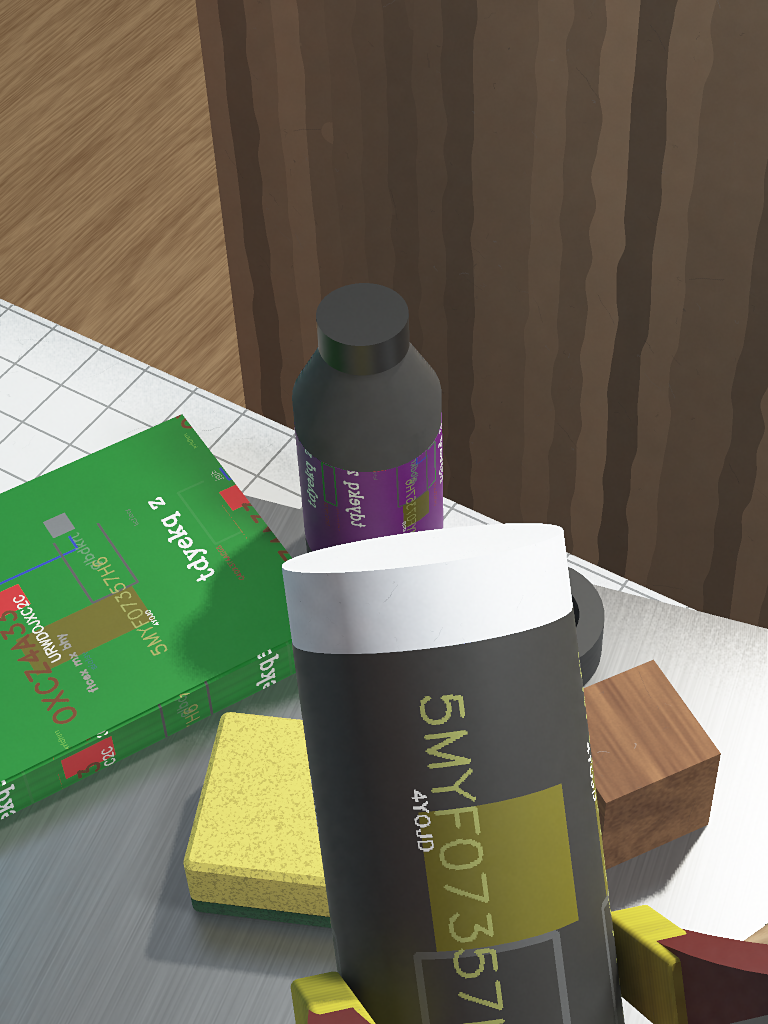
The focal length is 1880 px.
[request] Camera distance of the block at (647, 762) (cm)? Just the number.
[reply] 58.2
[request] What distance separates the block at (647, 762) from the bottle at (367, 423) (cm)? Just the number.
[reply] 14.1
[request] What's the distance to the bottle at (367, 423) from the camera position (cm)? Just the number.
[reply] 61.5
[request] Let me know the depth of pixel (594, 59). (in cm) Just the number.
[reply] 96.6
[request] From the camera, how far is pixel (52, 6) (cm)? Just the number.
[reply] 244.4
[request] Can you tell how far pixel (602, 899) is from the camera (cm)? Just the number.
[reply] 35.8
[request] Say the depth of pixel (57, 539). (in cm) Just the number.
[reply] 68.1
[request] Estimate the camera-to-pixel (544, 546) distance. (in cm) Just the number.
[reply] 34.6
